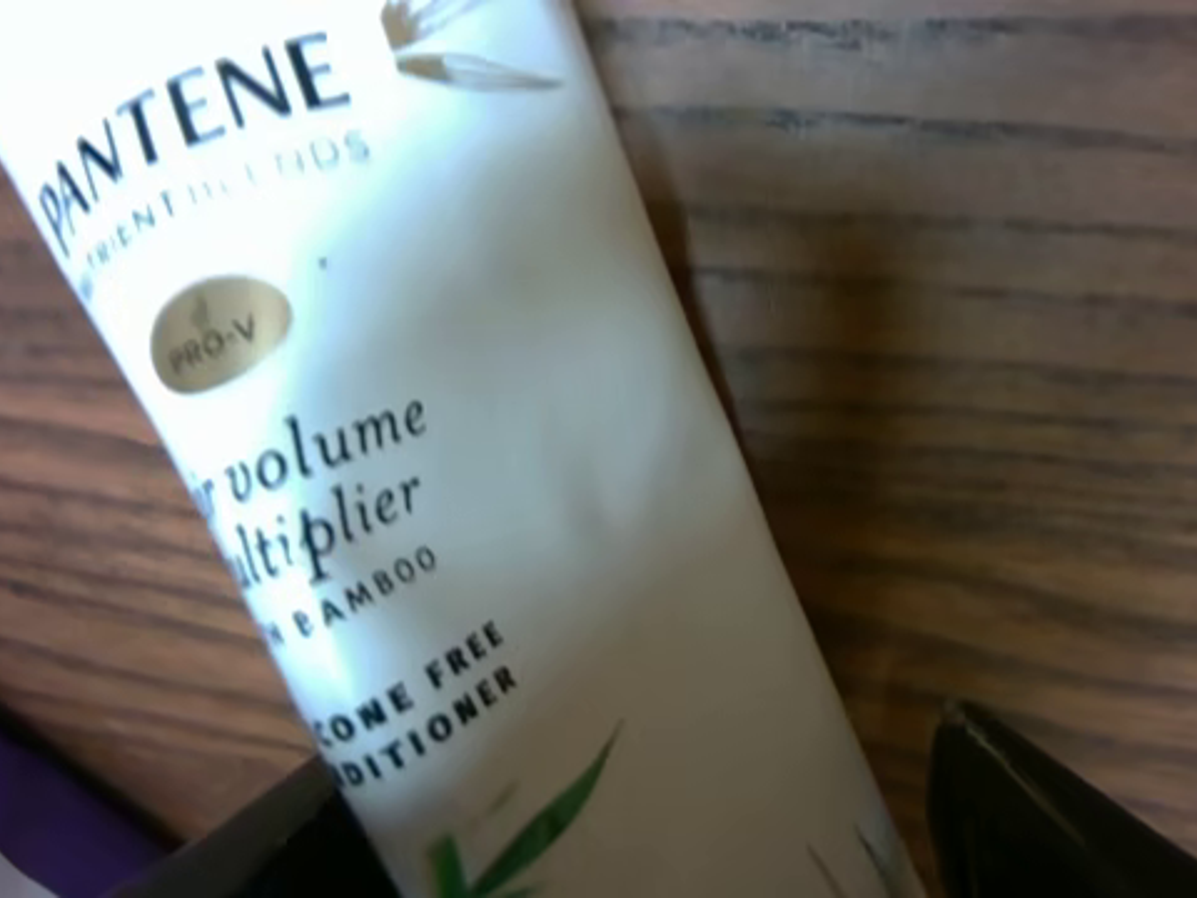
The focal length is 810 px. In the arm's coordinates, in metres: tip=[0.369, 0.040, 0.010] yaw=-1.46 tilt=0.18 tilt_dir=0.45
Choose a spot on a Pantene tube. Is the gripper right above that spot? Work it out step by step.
Pantene tube: pixel (223, 128)
Spot straight below the gripper: (685, 665)
Error right in the image ≈ -0.031 m
Error up in the image ≈ 0.065 m
Image right, in the arm's axes = (cos(yaw), sin(yaw)) = (cos(-1.46), sin(-1.46)) = (0.111, -0.994)
Image up, in the arm's axes = (-sin(yaw), cos(yaw)) = (0.994, 0.111)
Move = error right × image right + error up × image up = -0.031 × (0.111, -0.994) + 0.065 × (0.994, 0.111) = (0.061, 0.038) m
Goal = tip + move = (0.369, 0.040) + (0.061, 0.038) = (0.430, 0.078) m
Length of the move = √(0.061² + 0.038²) = 0.072 m
Lined up (within 0.02 m)? 0.072 ≥ 0.02, so no
